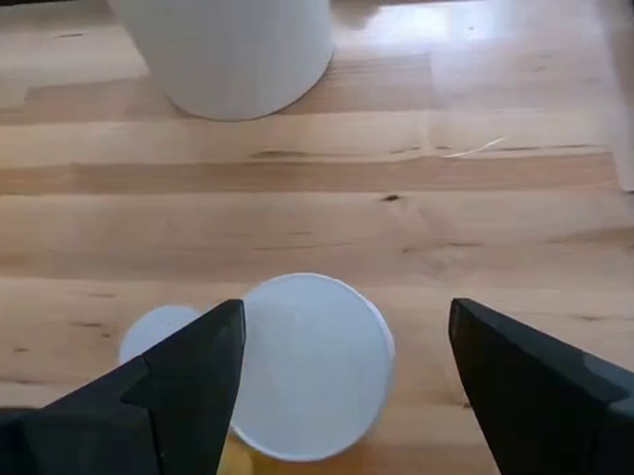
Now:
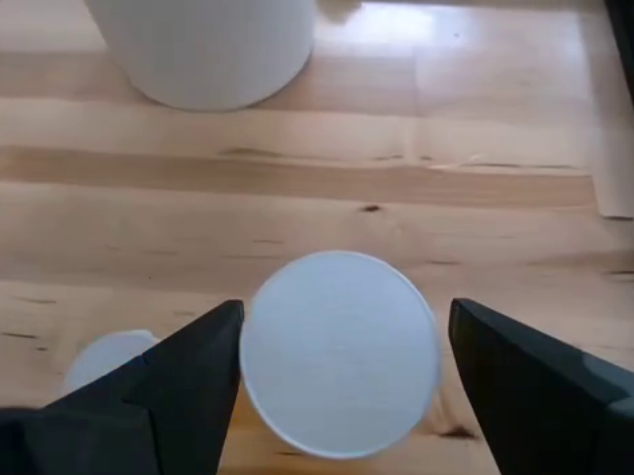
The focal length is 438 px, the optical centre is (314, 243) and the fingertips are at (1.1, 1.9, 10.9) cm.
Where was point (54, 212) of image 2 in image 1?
[109, 219]
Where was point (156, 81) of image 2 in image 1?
[189, 95]
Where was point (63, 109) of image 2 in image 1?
[113, 128]
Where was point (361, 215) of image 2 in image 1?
[382, 204]
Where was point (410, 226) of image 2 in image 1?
[430, 212]
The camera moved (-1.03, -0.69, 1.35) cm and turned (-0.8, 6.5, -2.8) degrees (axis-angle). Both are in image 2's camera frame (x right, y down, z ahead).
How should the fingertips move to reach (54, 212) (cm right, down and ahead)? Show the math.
Same point in image 1: (109, 219)
Lens distortion: small
Corrected for the turn = (109, 219) rotated by (0.8, -6.5, 2.8) degrees = (46, 199)
Disparity in y = 199 - 212 = -13 px
Pixels from centre = 199 - 243 = -44 px
Depth = (focal length × move down - pixels from centre × move ahead) / disparity = (438 × (-0.69) - (-44) × 1.35) / (-13) = (-302.22 - (-59.4)) / (-13) = -242.82 / (-13) = 18.7 cm
Right of the camera ≈ -11.3 cm
Down from the camera ≈ -1.3 cm
Offset = (right, down, depth) - fingertips = (-11.3, -1.3, 18.7) - (1.1, 1.9, 10.9) = (-12.4, -3.2, 7.8) cm
Between the fingers? no
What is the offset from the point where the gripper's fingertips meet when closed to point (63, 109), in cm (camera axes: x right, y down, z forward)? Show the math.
Same point in image 1: (113, 128)
Lens distortion: small
Corrected for the turn = (113, 128) rotated by (0.8, -6.5, 2.8) degrees = (55, 103)
Disparity in x = 55 - 63 = -8 px, too small to triangulate
Depth ≈ 20.3 cm
Right of the camera ≈ -11.8 cm
Down from the camera ≈ -6.3 cm
Offset = (right, down, depth) - fingertips = (-11.8, -6.3, 20.3) - (1.1, 1.9, 10.9) = (-12.9, -8.2, 9.4) cm
Between the fingers? no
